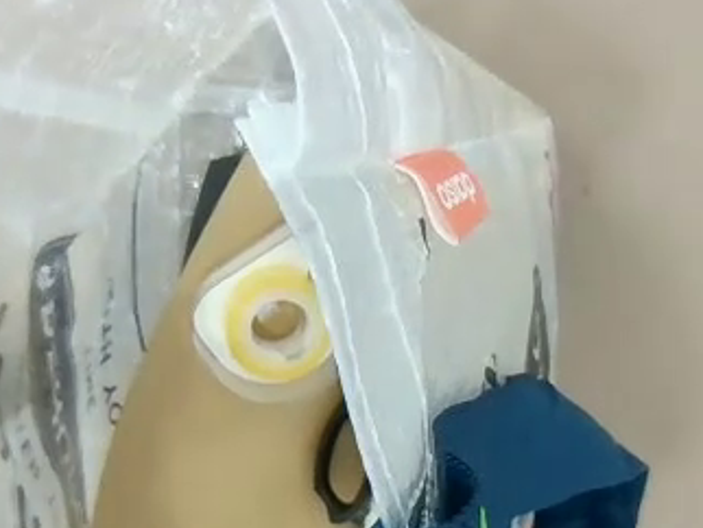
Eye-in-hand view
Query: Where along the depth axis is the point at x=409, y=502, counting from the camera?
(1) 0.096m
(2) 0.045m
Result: (1)
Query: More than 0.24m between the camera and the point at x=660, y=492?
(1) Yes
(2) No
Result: (1)
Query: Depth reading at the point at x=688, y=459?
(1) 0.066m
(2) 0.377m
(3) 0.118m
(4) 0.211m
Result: (2)
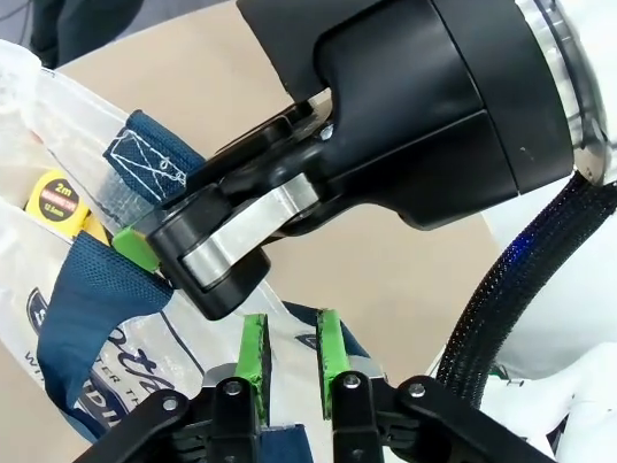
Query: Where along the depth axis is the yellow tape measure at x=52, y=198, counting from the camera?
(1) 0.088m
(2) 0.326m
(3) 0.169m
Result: (2)
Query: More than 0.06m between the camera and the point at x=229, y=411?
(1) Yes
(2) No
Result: (1)
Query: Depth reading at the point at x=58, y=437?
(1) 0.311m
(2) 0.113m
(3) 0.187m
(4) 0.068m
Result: (1)
